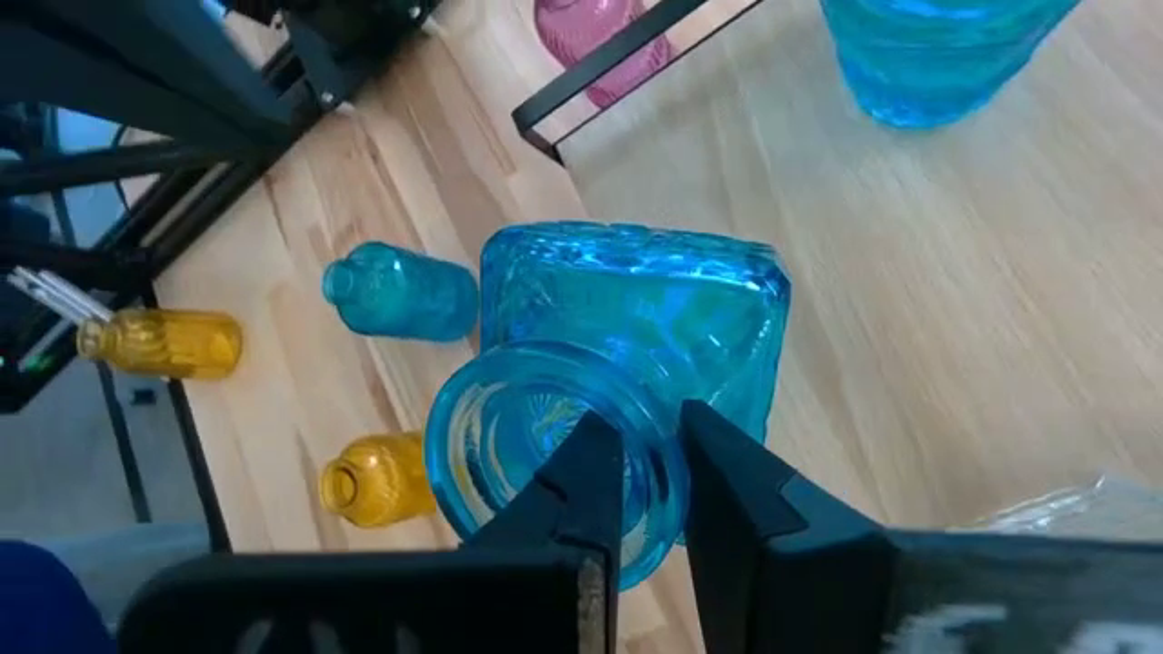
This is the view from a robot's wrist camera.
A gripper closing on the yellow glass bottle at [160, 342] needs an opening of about 5.7 cm.
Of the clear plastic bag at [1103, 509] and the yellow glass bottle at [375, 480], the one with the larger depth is the yellow glass bottle.
